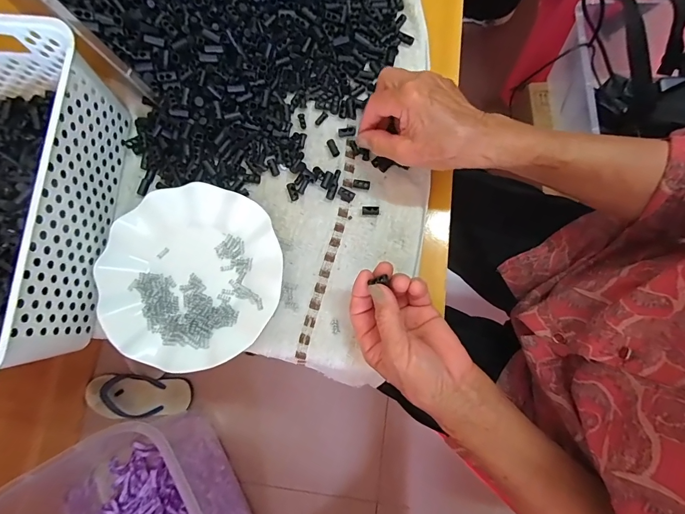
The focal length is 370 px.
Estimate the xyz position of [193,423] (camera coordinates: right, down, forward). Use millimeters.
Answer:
(-325, 363, 801)

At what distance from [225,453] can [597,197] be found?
818mm

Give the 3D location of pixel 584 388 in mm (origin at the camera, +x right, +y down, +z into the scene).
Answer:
(209, 114, 316)

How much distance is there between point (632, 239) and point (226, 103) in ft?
1.55

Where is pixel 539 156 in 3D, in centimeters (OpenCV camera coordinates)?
(17.1, -8.7, 31.9)

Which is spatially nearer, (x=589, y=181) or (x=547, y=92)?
(x=589, y=181)

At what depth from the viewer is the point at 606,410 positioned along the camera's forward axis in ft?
0.97

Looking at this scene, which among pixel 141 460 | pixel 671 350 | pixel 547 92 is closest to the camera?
pixel 671 350

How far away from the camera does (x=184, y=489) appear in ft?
1.88

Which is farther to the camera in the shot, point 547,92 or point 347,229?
point 547,92

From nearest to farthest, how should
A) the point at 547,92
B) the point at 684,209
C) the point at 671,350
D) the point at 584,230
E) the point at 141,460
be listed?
the point at 671,350 < the point at 684,209 < the point at 584,230 < the point at 547,92 < the point at 141,460

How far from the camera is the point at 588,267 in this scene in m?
0.42

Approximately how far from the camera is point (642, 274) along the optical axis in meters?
0.34

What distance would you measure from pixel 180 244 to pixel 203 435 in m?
0.59

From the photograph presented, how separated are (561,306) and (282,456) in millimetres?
692

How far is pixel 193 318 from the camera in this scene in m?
0.37

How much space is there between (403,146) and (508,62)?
0.79 m

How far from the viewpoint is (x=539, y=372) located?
1.191 ft

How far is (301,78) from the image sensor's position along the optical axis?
416mm

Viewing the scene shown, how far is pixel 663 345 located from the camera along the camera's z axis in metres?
0.28

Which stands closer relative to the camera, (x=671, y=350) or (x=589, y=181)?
(x=671, y=350)

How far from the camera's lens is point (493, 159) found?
12.62 inches

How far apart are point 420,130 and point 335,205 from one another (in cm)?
12.2
